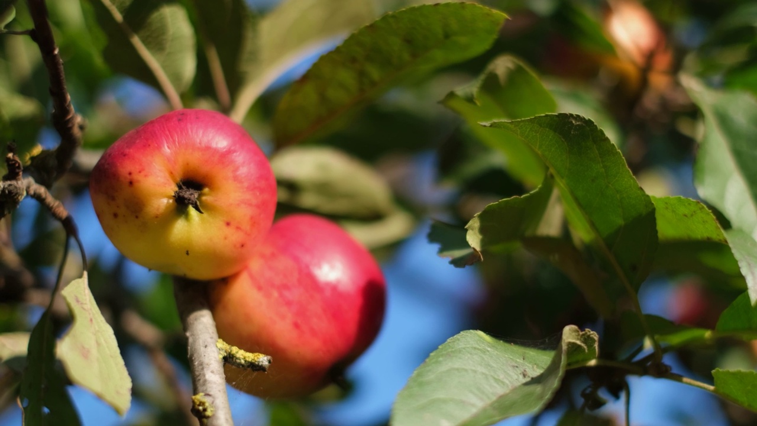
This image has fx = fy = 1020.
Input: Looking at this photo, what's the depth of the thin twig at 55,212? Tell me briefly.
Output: Depth: 0.311 m.
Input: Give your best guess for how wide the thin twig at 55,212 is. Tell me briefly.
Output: I'd say 0.004 m.
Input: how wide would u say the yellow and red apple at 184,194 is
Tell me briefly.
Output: Maybe 0.056 m.
